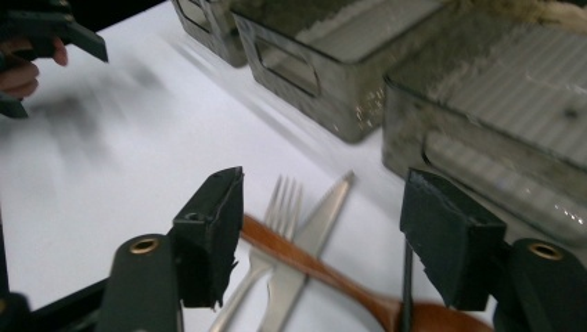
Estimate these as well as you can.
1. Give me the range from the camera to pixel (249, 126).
28.1 cm.
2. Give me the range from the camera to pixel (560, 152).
20.7 cm.
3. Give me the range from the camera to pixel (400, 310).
15.3 cm.
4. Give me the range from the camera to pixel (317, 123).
26.5 cm.
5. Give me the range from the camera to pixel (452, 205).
7.4 cm.
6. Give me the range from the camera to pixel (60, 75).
42.5 cm.
